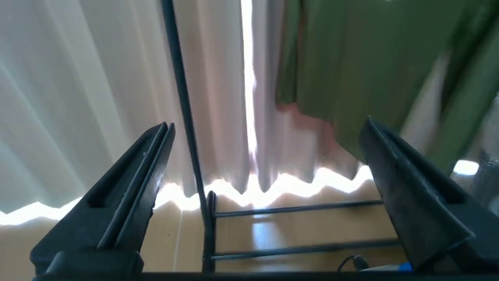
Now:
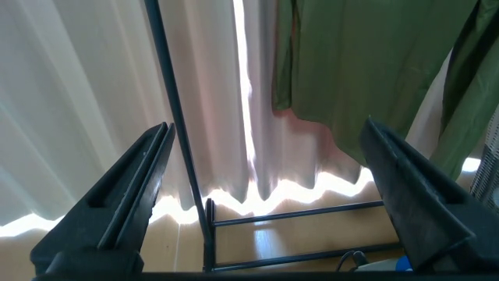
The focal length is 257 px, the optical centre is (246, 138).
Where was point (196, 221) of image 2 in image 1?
[198, 209]
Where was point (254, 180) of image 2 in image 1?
[255, 172]
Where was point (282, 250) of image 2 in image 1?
[281, 243]
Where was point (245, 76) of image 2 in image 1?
[250, 70]
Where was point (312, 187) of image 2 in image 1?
[310, 182]
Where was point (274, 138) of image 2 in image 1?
[276, 133]
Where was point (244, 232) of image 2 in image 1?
[244, 225]
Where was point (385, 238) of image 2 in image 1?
[384, 235]
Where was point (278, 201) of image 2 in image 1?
[278, 194]
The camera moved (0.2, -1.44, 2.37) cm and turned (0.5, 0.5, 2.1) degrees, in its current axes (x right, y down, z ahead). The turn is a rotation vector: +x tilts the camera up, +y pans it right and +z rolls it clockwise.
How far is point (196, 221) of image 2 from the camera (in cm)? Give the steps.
Match in image 1: (198, 209)
Lens distortion: small
With the camera's turn undone = (198, 209) rotated by (-0.5, -0.5, -2.1) degrees = (198, 213)
Shift in y = 213 - 221 = -8 px, too small to triangulate
Estimated depth ~ 92.9 cm
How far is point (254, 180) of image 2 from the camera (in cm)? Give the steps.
Match in image 1: (255, 172)
Lens distortion: small
With the camera's turn undone = (255, 172) rotated by (-0.5, -0.5, -2.1) degrees = (254, 174)
Shift in y = 174 - 180 = -6 px, too small to triangulate
Estimated depth ~ 91.7 cm
